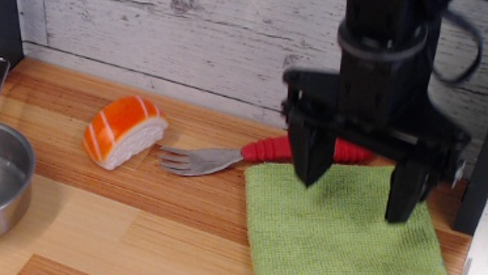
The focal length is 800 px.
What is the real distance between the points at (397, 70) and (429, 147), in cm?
4.8
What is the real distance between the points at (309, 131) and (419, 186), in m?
0.065
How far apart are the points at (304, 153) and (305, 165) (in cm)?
0.9
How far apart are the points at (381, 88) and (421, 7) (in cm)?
4.6
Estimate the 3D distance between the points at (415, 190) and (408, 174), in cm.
1.0
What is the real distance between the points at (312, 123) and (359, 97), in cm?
3.9
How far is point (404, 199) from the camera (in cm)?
41.4
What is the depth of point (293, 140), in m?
0.444
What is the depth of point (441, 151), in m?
0.399
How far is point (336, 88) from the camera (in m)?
0.420
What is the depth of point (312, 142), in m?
0.438
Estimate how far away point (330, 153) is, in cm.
46.6
